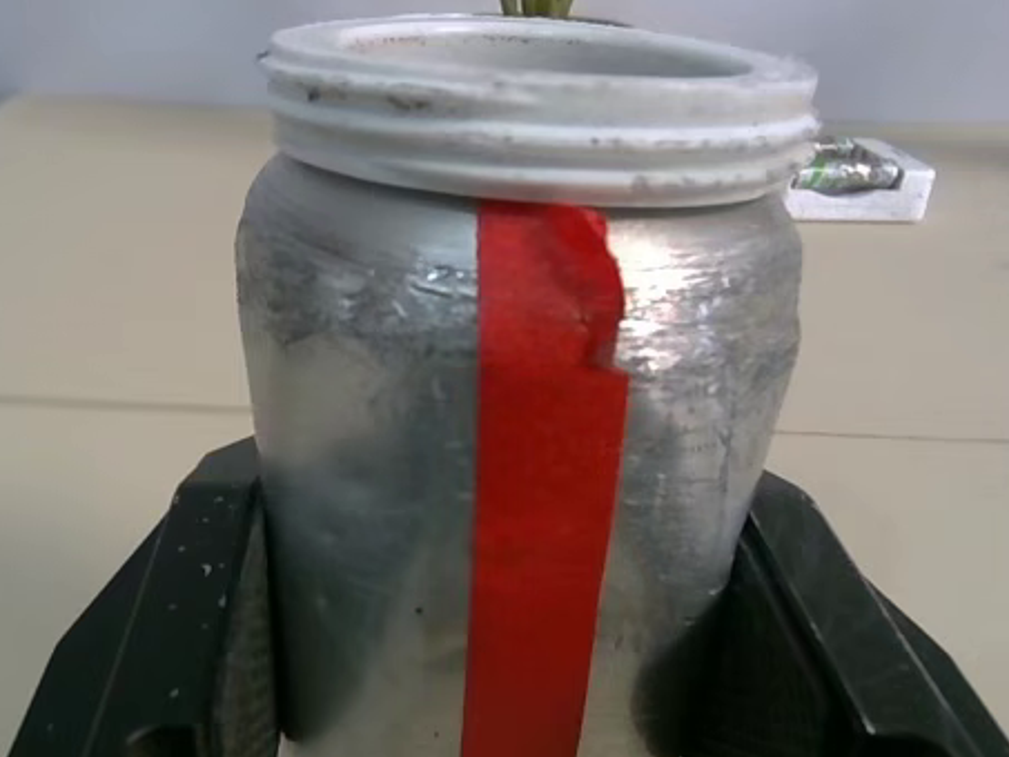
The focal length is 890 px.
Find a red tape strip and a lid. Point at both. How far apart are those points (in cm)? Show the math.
Red tape strip: at (551, 286), depth ≈ 5.7 cm
Lid: at (491, 107), depth ≈ 5.5 cm
Gap across the image ≈ 1.1 cm
Depth gap = 5.7 − 5.5 = 0.2 cm
Total distance = √(gap across the image² + depth gap²) = √(1.1² + 0.2²) = 1.1 cm
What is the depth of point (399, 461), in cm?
6.1
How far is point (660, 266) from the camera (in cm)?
5.9
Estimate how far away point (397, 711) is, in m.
0.07
